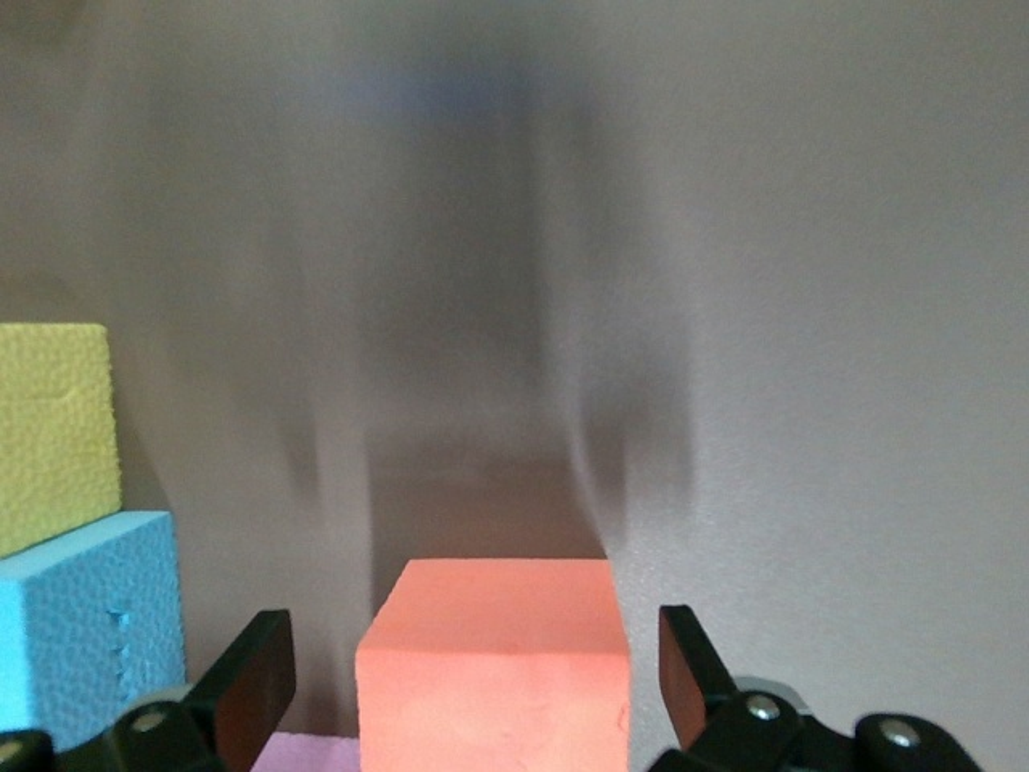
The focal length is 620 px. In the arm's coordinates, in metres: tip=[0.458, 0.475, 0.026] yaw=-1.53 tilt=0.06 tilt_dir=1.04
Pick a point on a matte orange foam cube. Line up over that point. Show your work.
Matte orange foam cube: pixel (494, 663)
Going straight down, the gripper lands at: (477, 615)
Offset right in the picture: about 0.007 m
Offset up in the picture: about 0.005 m, after correcting for the viewing angle (in raw pixels, the point is below the landing spot)
Picture right, in the arm's axes = (cos(yaw), sin(yaw)) = (cos(-1.53), sin(-1.53)) = (0.041, -0.999)
Picture up, in the arm's axes = (-sin(yaw), cos(yaw)) = (0.999, 0.041)
Move = offset right * picture right + offset up * picture up = 0.007 * (0.041, -0.999) + 0.005 * (0.999, 0.041) = (0.005, -0.007) m
New position = tip + move = (0.458, 0.475) + (0.005, -0.007) = (0.463, 0.468) m
Length of the move = sqrt(0.005^2 + (-0.007)^2) = 0.009 m
Lined up before moving (within 0.02 m)? 0.009 < 0.02, so yes
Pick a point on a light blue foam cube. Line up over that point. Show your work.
Light blue foam cube: pixel (87, 618)
Going straight down, the gripper lands at: (477, 615)
Offset right in the picture: about -0.104 m
Offset up in the picture: about 0.000 m
Picture right, in the arm's axes = (cos(yaw), sin(yaw)) = (cos(-1.53), sin(-1.53)) = (0.041, -0.999)
Picture up, in the arm's axes = (-sin(yaw), cos(yaw)) = (0.999, 0.041)
Move = offset right * picture right + offset up * picture up = -0.104 * (0.041, -0.999) + 0.000 * (0.999, 0.041) = (-0.004, 0.104) m
New position = tip + move = (0.458, 0.475) + (-0.004, 0.104) = (0.454, 0.579) m
Length of the move = sqrt((-0.004)^2 + 0.104^2) = 0.104 m
Lined up before moving (within 0.02 m)? 0.104 >= 0.02, so no
